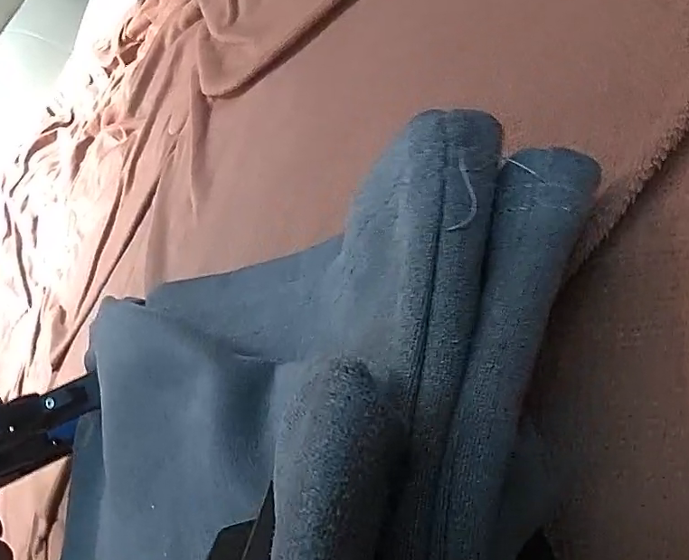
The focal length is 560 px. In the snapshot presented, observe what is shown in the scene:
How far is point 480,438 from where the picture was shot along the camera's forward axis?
0.254 ft

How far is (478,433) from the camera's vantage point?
7.8cm

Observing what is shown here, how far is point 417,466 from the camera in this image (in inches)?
3.04

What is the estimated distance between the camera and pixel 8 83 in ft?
4.334

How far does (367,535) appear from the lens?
7.0 centimetres

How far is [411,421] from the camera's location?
0.079 meters

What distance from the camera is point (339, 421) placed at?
0.075 meters

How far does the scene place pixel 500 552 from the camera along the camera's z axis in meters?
0.077
